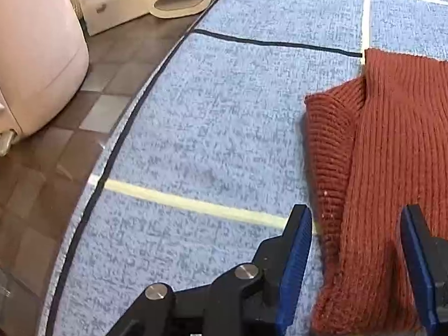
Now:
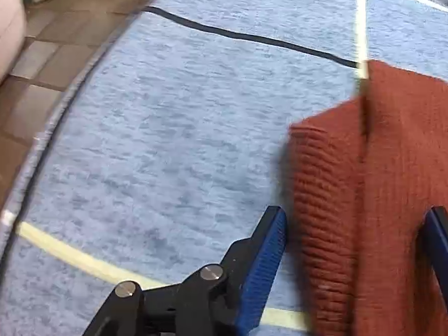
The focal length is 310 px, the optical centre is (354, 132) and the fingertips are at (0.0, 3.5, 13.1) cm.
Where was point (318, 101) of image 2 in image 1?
[328, 82]
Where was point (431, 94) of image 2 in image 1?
[419, 69]
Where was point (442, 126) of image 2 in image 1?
[429, 93]
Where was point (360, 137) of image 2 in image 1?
[357, 101]
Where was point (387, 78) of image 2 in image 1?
[379, 60]
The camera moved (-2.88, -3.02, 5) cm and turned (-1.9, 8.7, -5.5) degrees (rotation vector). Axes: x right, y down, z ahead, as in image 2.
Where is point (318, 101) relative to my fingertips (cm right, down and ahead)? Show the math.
In image 1: (328, 82)
Lens distortion: small
Without the rotation = (328, 82) rotated by (1.9, -8.7, 5.5) degrees = (285, 65)
Shift in y = 65 - 101 = -36 px
Pixels from centre = 65 - 132 = -67 px
Depth = (focal length × move down - pixels from centre × move ahead) / shift = (310 × (-3.02) - (-67) × 5) / (-36) = (-936.2 - (-335)) / (-36) = -601.2 / (-36) = 16.7 cm
Right of the camera = (x - centre x) × depth / focal length = (318 - 354) × 16.7 / 310 = -1.9 cm
Down from the camera = (y - centre y) × depth / focal length = (101 - 132) × 16.7 / 310 = -1.7 cm
Offset = (right, down, depth) - fingertips = (-1.9, -1.7, 16.7) - (0.0, 3.5, 13.1) = (-1.9, -5.2, 3.6) cm
If I closed now, would that point be between the fingertips? no
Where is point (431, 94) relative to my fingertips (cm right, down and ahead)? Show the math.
In image 1: (419, 69)
Lens distortion: small
Without the rotation = (419, 69) rotated by (1.9, -8.7, 5.5) degrees = (377, 64)
Shift in x = 377 - 431 = -54 px
Pixels from centre = 377 - 354 = 23 px
Depth = (focal length × move right - pixels from centre × move ahead) / shift = (310 × (-2.88) - 23 × 5) / (-54) = (-892.8 - 115) / (-54) = -1007.8 / (-54) = 18.7 cm
Right of the camera ≈ 4.8 cm
Down from the camera ≈ -2.3 cm
Offset = (right, down, depth) - fingertips = (4.8, -2.3, 18.7) - (0.0, 3.5, 13.1) = (4.8, -5.8, 5.6) cm
If I closed now, would that point be between the fingertips? no
